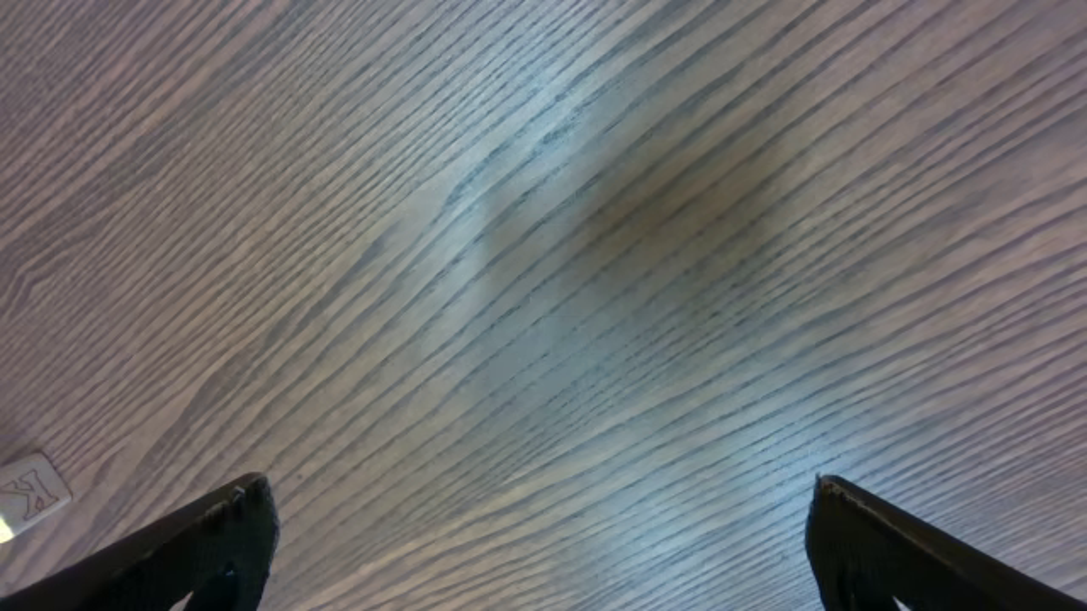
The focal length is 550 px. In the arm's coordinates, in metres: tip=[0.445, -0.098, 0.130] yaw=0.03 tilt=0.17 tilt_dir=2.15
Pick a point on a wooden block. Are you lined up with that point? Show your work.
Wooden block: pixel (36, 494)
Going straight down, the gripper lands at: (571, 297)
Offset right in the image ≈ -0.263 m
Offset up in the image ≈ -0.107 m
Image right, in the arm's axes = (cos(yaw), sin(yaw)) = (cos(0.03), sin(0.03)) = (1.000, 0.030)
Image up, in the arm's axes = (-sin(yaw), cos(yaw)) = (-0.030, 1.000)
Move = offset right × image right + offset up × image up = -0.263 × (1.000, 0.030) + (-0.107) × (-0.030, 1.000) = (-0.260, -0.115) m
New position = tip + move = (0.445, -0.098) + (-0.260, -0.115) = (0.185, -0.213) m
Distance to move = √((-0.260)² + (-0.115)²) = 0.284 m
Lined up (within 0.02 m)? 0.284 ≥ 0.02, so no
